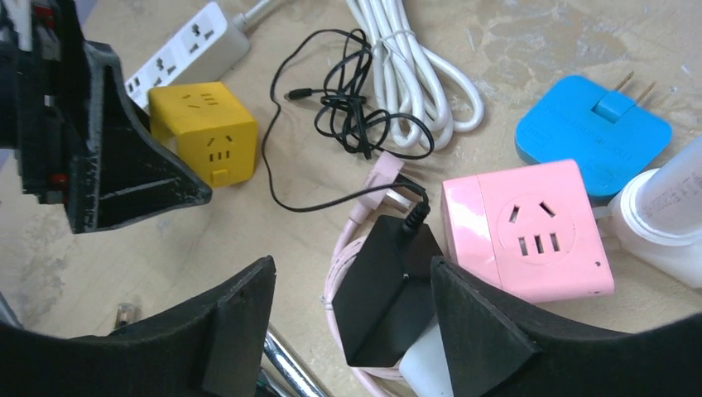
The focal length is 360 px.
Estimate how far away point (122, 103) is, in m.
0.17
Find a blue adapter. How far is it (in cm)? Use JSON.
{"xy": [586, 124], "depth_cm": 19.3}
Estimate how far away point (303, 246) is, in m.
0.27
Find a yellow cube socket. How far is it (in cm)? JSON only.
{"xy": [200, 117], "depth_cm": 24.8}
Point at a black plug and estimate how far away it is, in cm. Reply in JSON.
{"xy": [381, 302], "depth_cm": 16.9}
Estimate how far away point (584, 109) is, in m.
0.20
